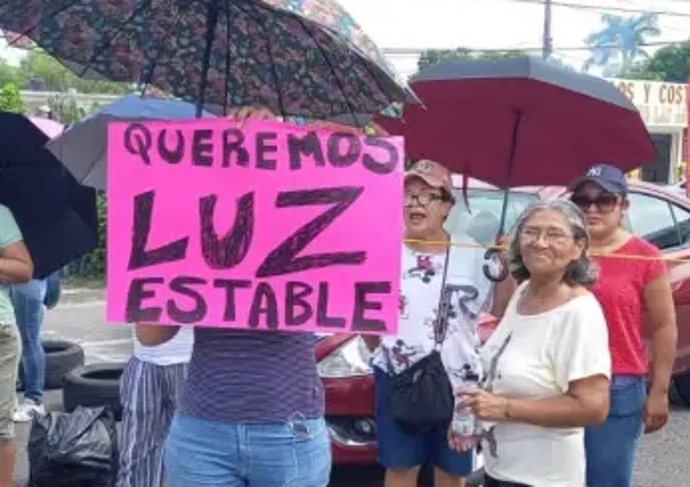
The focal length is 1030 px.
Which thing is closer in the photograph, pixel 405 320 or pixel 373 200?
pixel 373 200

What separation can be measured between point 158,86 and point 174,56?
0.42 feet

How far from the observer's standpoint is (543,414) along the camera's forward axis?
2.98 m

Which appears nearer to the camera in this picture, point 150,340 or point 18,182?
point 150,340

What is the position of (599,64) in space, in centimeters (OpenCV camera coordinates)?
(1715, -1202, 6985)

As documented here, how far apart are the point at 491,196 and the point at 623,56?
222 ft

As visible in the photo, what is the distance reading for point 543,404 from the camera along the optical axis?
3.00 m

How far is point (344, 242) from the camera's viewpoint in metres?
2.66

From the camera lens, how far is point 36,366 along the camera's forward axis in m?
7.00

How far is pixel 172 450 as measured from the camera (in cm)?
271

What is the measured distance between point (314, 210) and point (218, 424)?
60cm

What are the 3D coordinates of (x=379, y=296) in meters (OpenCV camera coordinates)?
(0.09, 0.14, 2.67)

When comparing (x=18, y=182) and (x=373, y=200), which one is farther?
(x=18, y=182)

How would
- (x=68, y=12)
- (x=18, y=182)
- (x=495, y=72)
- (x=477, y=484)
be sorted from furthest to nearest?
(x=477, y=484), (x=18, y=182), (x=495, y=72), (x=68, y=12)

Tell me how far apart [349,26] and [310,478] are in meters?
1.16

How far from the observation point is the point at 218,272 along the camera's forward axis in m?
2.63

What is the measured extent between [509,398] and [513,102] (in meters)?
1.48

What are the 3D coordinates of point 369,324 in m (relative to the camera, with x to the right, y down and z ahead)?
(0.06, 0.21, 2.67)

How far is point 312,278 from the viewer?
2.64 meters

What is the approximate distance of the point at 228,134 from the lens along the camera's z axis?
264 cm

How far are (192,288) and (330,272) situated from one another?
0.35 m

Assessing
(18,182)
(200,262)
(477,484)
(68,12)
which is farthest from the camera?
(477,484)

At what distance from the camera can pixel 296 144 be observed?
2.64 meters
